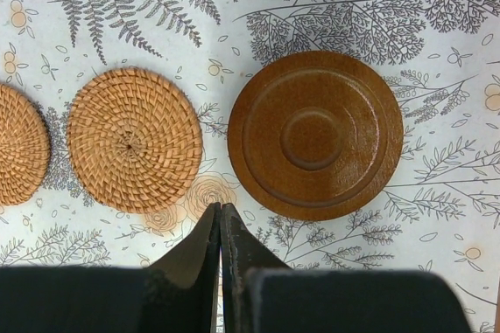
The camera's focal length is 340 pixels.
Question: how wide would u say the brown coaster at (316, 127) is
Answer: The brown coaster at (316, 127): about 107 mm.

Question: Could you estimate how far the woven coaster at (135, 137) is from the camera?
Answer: I'd say 248 mm.

